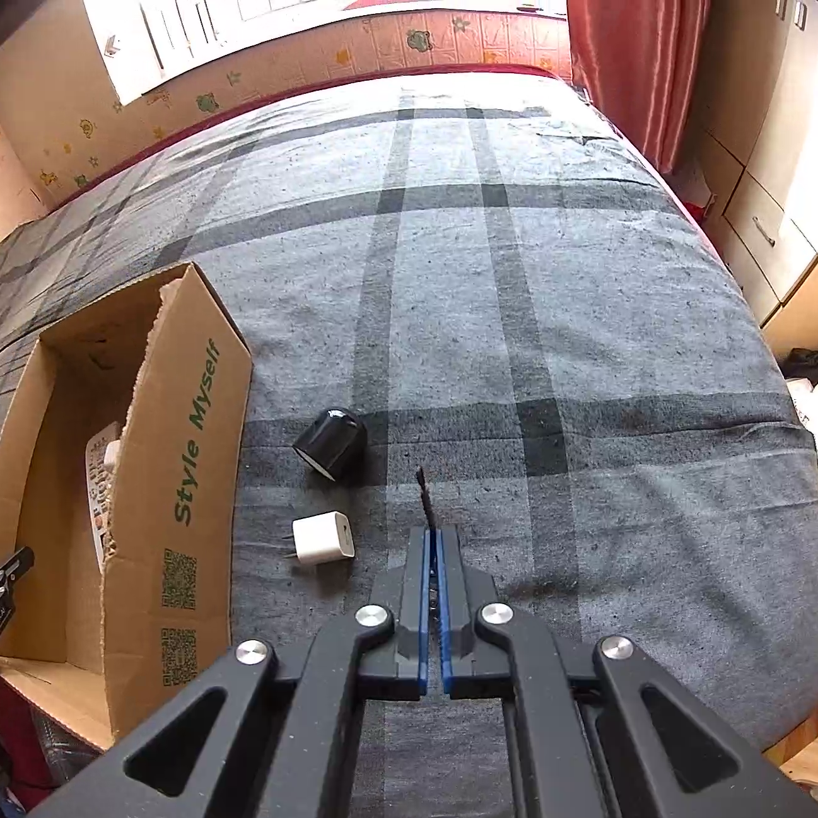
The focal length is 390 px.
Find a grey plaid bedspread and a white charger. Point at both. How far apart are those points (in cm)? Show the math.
Grey plaid bedspread: at (450, 257), depth ≈ 33.0 cm
White charger: at (324, 536), depth ≈ 21.8 cm
Offset in the image plane ≈ 23.7 cm
Depth offset = 33.0 − 21.8 = 11.2 cm
Distance = √(offset in the image plane² + depth offset²) = √(23.7² + 11.2²) = 26.2 cm
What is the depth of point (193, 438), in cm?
20.7
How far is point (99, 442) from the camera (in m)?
0.257
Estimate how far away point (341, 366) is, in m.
0.289
